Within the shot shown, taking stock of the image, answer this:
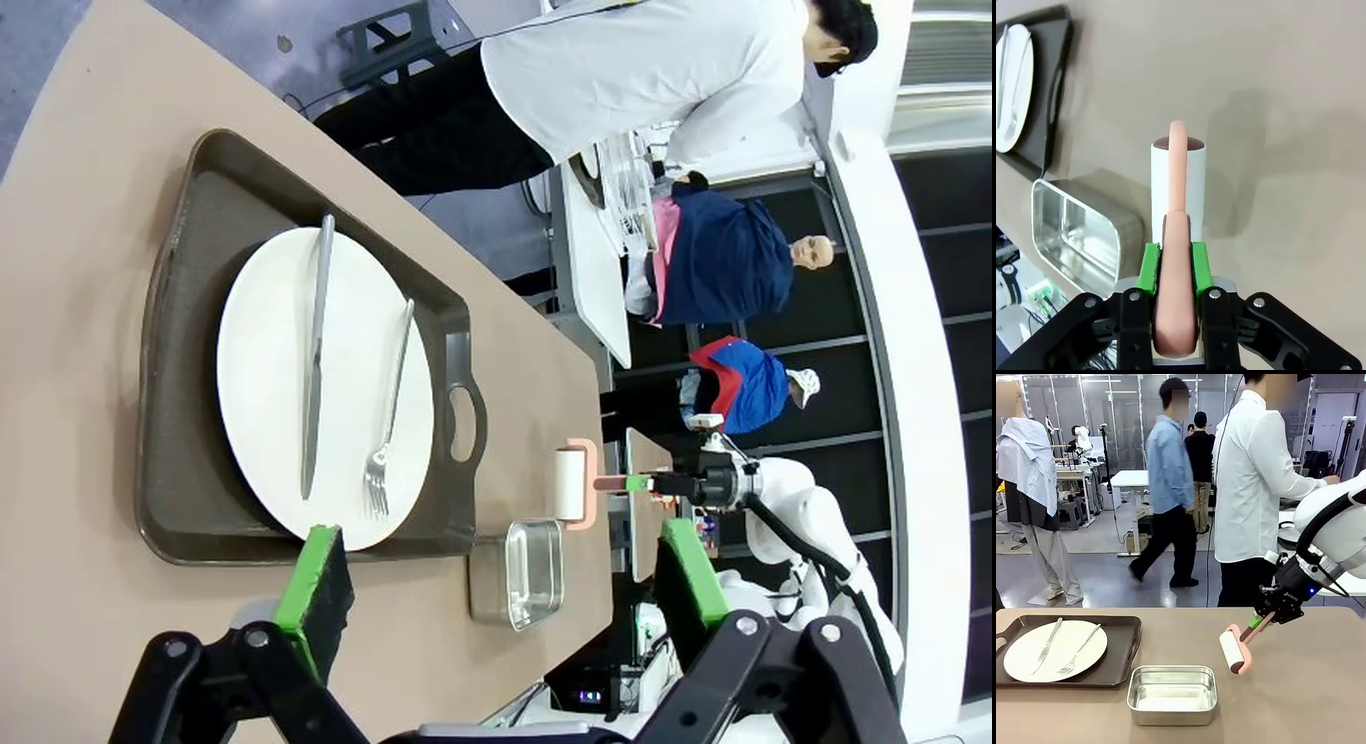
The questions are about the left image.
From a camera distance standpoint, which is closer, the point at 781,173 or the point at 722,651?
the point at 722,651

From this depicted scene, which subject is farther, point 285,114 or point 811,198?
point 811,198

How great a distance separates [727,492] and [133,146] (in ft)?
2.795

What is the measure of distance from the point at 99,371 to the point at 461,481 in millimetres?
399

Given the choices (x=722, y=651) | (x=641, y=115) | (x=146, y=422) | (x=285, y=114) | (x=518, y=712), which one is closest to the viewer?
(x=722, y=651)

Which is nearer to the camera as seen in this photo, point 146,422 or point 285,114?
point 146,422

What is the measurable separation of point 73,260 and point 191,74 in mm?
180

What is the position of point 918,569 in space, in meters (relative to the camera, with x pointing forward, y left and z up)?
(3.447, -3.430, -1.530)

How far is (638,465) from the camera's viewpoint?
213.7 cm

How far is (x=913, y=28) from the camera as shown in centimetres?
282.9

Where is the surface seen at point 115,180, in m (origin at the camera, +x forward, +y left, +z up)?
(0.277, 0.234, 0.124)

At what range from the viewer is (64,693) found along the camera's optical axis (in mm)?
197

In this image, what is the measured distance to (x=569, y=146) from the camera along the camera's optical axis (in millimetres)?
1173

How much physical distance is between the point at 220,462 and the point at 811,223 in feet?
18.377

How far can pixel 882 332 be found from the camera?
3986 mm

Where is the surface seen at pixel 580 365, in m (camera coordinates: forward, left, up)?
(1.161, -0.179, 0.032)

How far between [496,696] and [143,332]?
1.903ft

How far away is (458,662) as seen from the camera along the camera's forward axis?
560mm

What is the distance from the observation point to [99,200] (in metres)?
0.267

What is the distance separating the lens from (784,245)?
2134 mm

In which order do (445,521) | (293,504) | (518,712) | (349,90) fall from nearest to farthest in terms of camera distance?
(293,504) < (445,521) < (518,712) < (349,90)

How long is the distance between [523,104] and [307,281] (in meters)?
0.867

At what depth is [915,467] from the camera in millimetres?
3652
